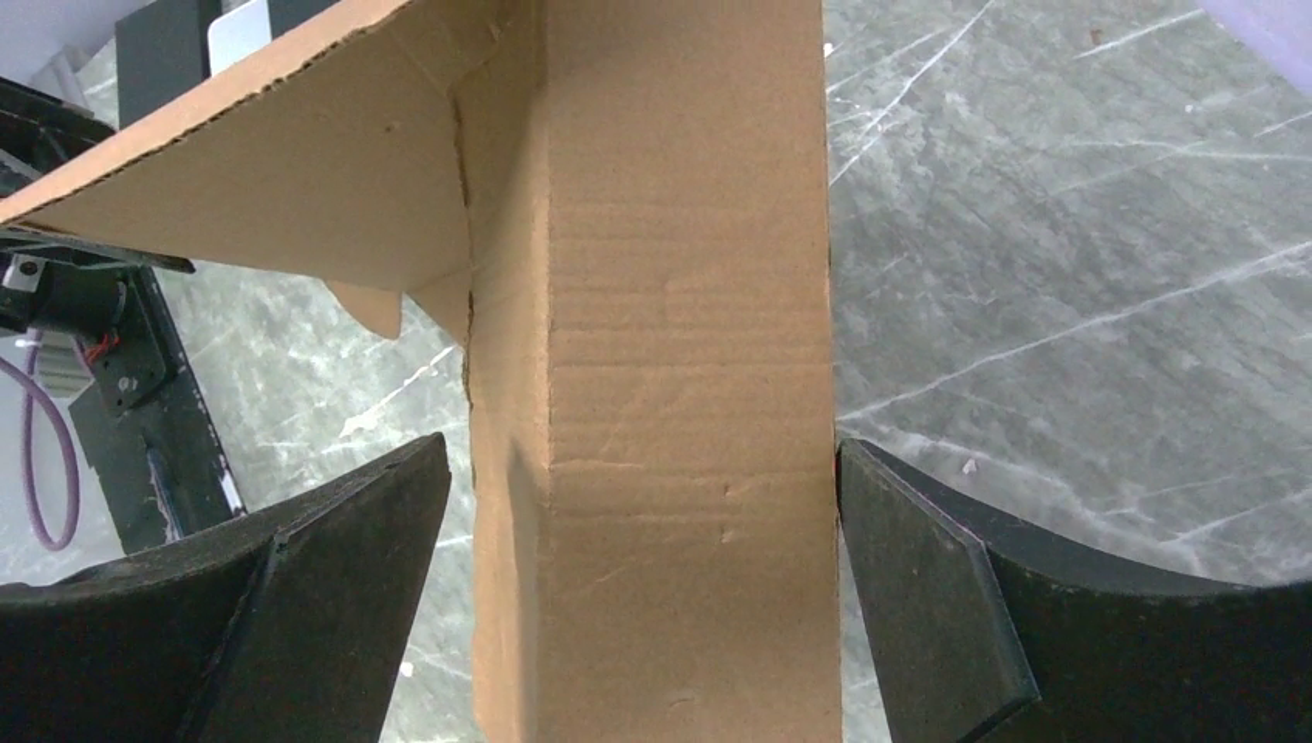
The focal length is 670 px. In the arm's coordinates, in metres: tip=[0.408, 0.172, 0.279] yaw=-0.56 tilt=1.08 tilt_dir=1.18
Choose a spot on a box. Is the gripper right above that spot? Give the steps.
Box: at (534, 163)
Where the gripper would land: (642, 452)
Gap right in the image ≈ -0.015 m
Gap up in the image ≈ 0.058 m
Image right, in the arm's axes = (cos(yaw), sin(yaw)) = (cos(-0.56), sin(-0.56)) = (0.847, -0.531)
Image up, in the arm's axes = (-sin(yaw), cos(yaw)) = (0.531, 0.847)
Move = gap right * image right + gap up * image up = -0.015 * (0.847, -0.531) + 0.058 * (0.531, 0.847) = (0.018, 0.057) m
New position = tip + move = (0.408, 0.172) + (0.018, 0.057) = (0.426, 0.229) m
Distance to move = sqrt(0.018^2 + 0.057^2) = 0.060 m
Lined up (within 0.02 m)? 0.060 >= 0.02, so no
